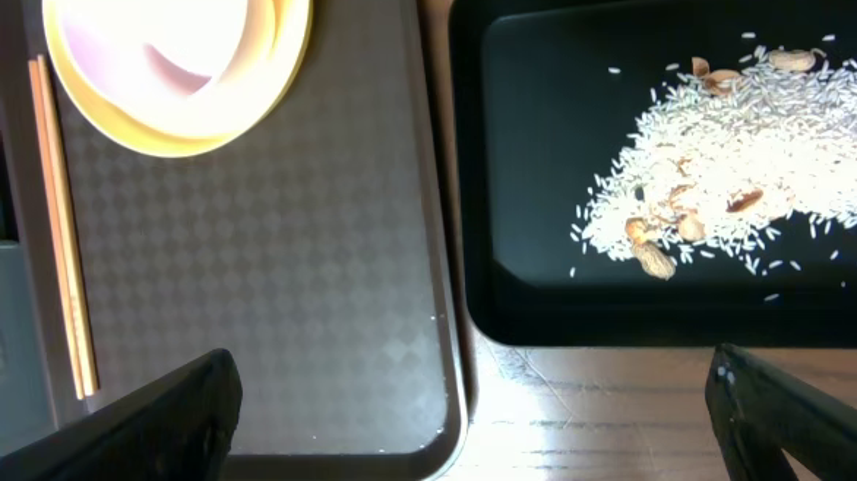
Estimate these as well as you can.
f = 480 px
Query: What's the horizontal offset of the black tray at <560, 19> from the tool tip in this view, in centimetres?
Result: right by 5.2
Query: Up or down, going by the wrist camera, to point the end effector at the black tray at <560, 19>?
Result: up
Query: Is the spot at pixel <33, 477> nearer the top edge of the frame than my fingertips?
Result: no
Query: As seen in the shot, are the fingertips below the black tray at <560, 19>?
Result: yes
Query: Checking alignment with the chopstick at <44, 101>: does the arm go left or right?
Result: left
